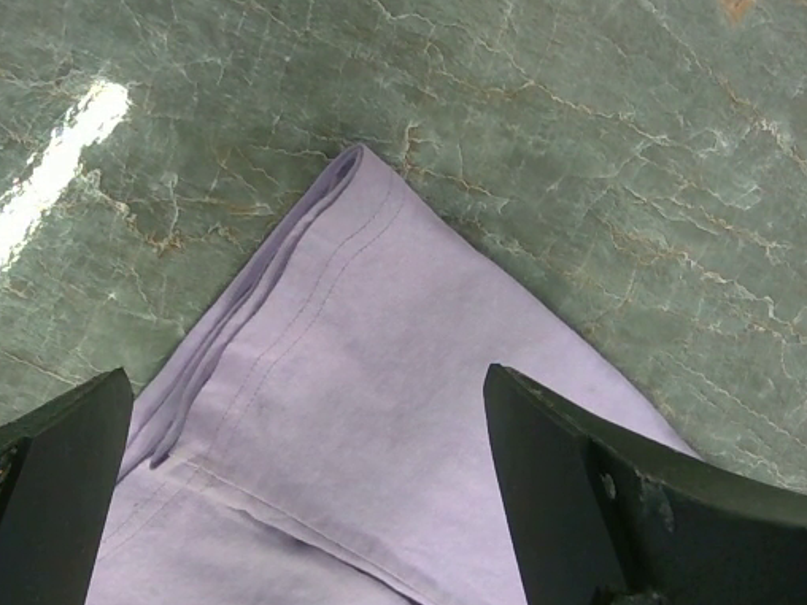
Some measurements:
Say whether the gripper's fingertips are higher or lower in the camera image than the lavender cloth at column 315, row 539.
higher

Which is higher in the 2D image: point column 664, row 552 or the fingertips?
the fingertips

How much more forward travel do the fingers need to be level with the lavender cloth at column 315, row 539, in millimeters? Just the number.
10

